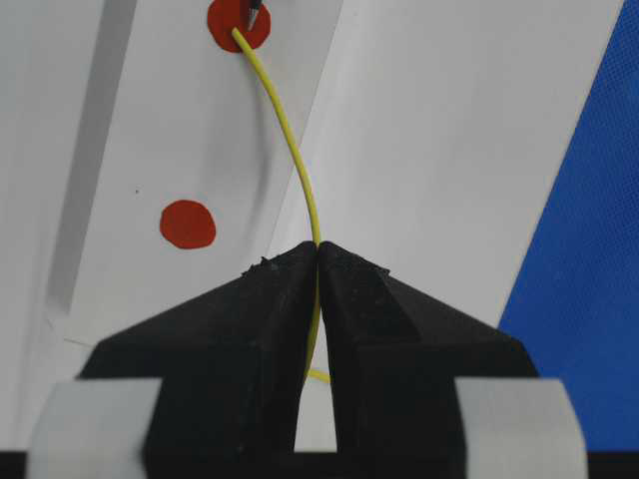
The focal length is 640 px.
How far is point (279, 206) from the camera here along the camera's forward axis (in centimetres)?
18.9

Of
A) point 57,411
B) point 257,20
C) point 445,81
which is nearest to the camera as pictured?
point 57,411

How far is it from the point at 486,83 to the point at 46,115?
0.450ft

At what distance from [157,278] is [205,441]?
0.136m

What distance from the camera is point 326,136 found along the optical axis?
20.2 centimetres

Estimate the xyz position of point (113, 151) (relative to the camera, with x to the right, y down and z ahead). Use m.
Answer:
(-0.056, -0.024, 0.182)

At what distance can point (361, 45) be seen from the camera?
19.5 centimetres

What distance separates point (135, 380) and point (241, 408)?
13 millimetres

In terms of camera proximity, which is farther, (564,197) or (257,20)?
(564,197)

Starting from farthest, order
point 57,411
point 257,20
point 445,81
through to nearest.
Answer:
point 445,81
point 257,20
point 57,411

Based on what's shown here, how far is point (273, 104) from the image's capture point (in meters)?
0.171

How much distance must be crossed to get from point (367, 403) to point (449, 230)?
15.3 centimetres

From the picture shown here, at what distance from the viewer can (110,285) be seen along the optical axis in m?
0.193

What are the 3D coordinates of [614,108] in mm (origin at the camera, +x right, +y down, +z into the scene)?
(103, -43, 214)

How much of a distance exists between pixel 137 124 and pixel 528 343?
0.159 metres

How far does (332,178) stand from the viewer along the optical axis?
0.206 meters

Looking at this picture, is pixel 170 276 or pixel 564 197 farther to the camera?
pixel 564 197

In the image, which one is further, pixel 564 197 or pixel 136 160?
pixel 564 197

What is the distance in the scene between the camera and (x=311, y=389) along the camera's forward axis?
0.749 feet

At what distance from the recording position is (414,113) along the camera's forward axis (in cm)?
20.2

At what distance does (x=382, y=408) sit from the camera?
0.068 metres

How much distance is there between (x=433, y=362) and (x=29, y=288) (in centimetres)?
17.2

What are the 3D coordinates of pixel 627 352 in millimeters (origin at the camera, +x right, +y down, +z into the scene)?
(121, 45, 239)
